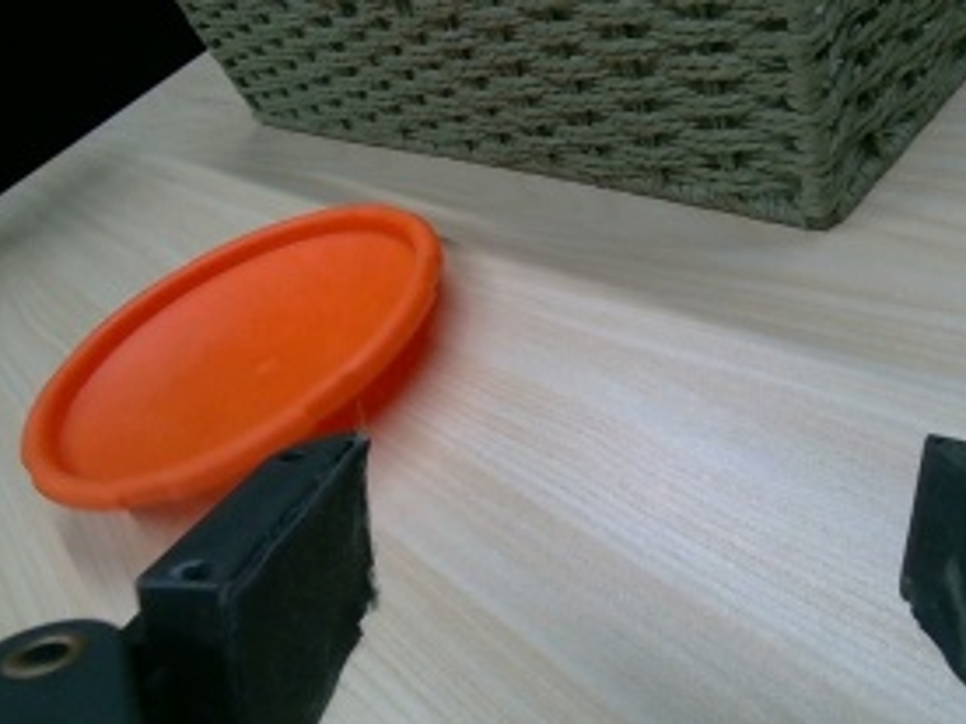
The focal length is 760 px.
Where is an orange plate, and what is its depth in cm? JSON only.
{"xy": [236, 355], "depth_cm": 27.4}
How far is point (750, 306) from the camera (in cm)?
20.7
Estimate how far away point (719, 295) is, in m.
0.214
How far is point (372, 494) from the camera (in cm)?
21.0
